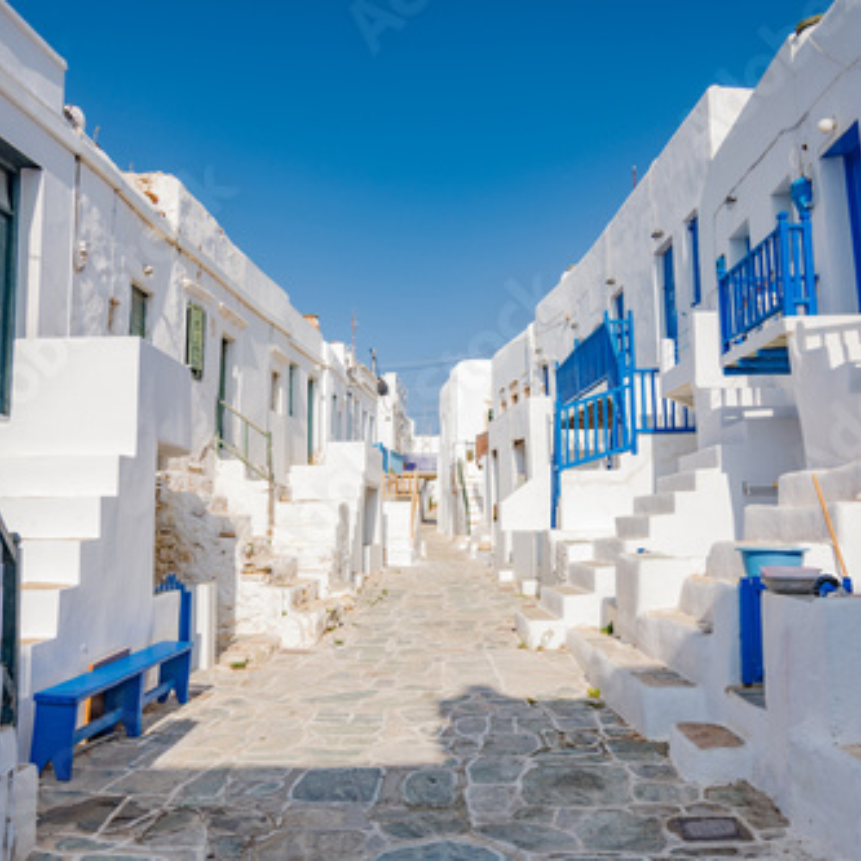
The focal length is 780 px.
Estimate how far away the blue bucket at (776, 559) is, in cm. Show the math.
Endpoints: (741, 562), (803, 562)
Actual size ~ 36.7 cm
Size in the image = 803 - 741 = 62 px
Distance from the camera = focal length * actual size / size in the image = 780 * 36.7 / 62 = 461.7 cm
